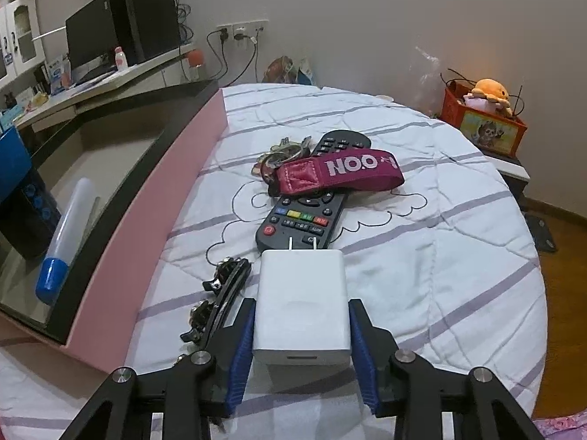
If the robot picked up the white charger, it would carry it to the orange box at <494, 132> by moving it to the right in the frame.
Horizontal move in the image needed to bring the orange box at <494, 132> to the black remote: left.
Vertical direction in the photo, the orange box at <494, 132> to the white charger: down.
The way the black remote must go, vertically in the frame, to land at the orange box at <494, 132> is up.
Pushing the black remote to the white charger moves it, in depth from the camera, closer
